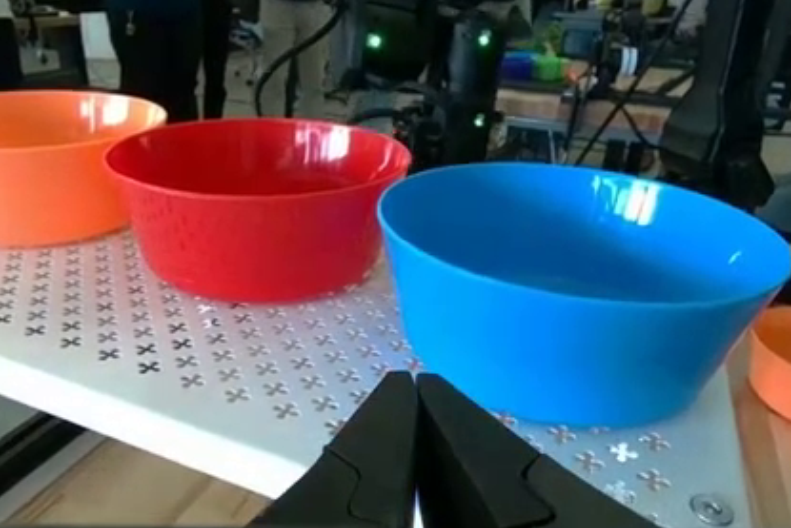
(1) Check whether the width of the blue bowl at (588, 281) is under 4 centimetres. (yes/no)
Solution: No.
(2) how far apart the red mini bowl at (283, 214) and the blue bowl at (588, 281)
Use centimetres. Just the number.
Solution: 12.3
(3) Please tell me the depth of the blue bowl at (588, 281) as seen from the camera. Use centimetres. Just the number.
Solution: 24.6
